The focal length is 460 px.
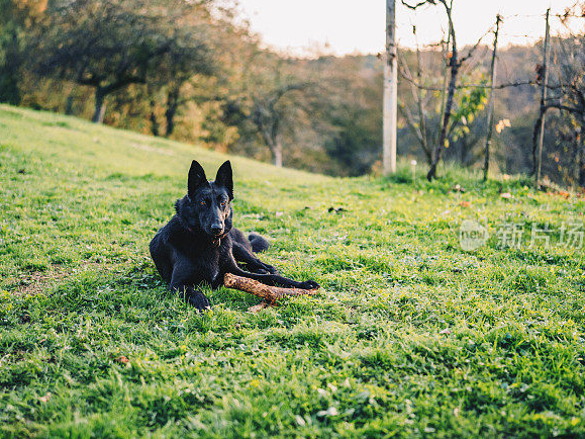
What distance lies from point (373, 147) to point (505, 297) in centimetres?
3841

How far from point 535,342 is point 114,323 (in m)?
3.40

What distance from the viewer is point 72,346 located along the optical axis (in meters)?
3.52

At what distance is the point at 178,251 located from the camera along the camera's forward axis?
463cm

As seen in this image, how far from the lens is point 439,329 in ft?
12.6

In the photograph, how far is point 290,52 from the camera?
132 ft

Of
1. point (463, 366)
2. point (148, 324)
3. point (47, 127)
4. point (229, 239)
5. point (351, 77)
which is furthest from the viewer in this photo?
point (351, 77)

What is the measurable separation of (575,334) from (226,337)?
277cm

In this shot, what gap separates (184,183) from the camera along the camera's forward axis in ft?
36.8

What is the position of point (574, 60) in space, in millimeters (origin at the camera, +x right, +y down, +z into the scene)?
(7347, -4144, 12455)

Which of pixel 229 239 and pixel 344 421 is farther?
pixel 229 239

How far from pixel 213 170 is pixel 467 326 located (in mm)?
12535

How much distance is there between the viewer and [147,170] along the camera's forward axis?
1330 cm

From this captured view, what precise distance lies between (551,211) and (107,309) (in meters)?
7.13

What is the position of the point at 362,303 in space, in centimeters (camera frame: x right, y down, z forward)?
(66, 80, 437)

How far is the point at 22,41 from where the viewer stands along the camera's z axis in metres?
30.4

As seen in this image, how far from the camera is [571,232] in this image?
6.59m

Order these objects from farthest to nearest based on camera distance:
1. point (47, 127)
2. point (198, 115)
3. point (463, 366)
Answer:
point (198, 115)
point (47, 127)
point (463, 366)

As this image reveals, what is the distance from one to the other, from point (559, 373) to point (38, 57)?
30.7m

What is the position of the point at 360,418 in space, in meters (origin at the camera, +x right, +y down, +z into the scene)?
(0.40, 1.19, 2.75)

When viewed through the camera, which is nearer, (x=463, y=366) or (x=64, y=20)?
(x=463, y=366)

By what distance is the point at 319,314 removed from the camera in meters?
4.20

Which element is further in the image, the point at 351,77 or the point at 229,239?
the point at 351,77
